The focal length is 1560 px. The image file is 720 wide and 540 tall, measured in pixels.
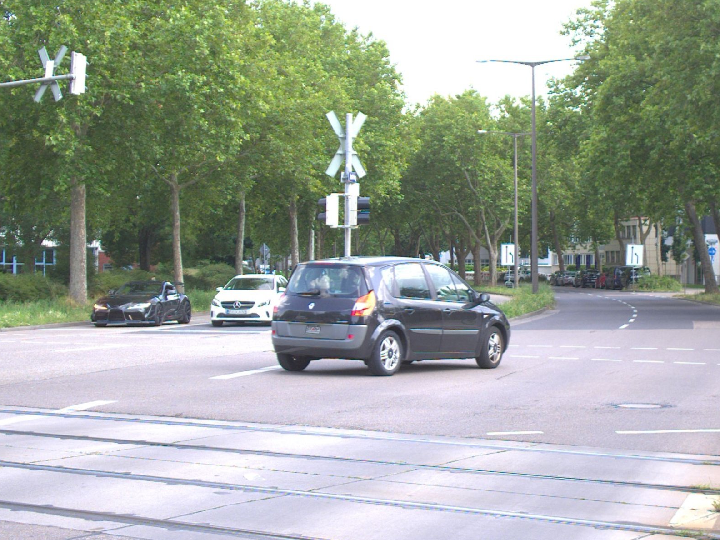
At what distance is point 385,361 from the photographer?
20.4 m

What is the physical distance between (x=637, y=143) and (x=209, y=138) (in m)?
22.3

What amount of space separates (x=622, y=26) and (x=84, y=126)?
3177 cm

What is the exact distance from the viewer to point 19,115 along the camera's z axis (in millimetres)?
46216

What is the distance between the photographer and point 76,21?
4405 centimetres

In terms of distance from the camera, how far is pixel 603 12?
72.2 meters

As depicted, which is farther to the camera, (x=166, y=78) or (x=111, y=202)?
(x=111, y=202)

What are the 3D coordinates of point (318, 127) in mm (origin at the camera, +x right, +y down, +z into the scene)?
(-1686, -5818, 64182)

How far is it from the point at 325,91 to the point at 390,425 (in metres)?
51.7

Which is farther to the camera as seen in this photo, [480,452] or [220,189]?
[220,189]

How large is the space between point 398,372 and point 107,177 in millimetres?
30564

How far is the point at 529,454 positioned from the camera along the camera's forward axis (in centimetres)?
1285

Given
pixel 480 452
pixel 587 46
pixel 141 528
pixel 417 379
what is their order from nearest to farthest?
pixel 141 528
pixel 480 452
pixel 417 379
pixel 587 46

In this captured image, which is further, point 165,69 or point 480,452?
point 165,69

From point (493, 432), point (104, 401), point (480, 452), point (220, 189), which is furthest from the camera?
point (220, 189)

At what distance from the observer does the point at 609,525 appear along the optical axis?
9.20m

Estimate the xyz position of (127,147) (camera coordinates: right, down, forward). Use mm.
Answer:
(-7787, -4059, 52117)

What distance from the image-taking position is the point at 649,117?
59.4 metres

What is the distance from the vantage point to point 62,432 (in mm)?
14126

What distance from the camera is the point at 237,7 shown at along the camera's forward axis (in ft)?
165

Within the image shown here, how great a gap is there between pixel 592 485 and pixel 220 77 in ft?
121

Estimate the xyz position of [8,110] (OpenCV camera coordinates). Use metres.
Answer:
(-10.35, -4.68, 45.97)

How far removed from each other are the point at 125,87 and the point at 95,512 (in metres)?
38.6
